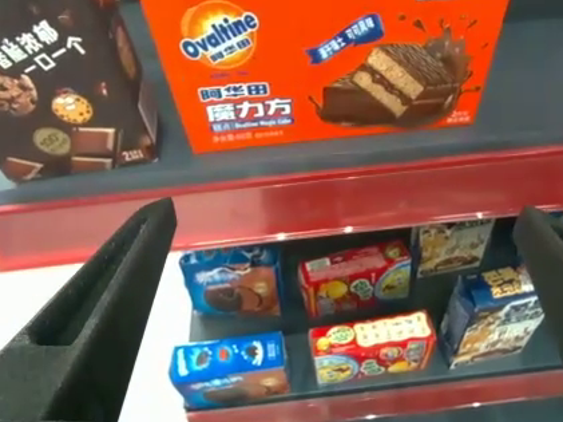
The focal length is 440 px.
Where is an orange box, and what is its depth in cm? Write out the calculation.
Pixel: (326, 67)
Edges: (166, 74), (487, 74)
Size in pixels = 487 - 166 = 321 px
Real size ~ 17.0 cm
Distance = focal length * real size / size in pixels = 440 * 17.0 / 321 = 23.3 cm
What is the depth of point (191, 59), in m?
0.215
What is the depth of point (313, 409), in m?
0.576
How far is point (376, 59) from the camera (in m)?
0.225
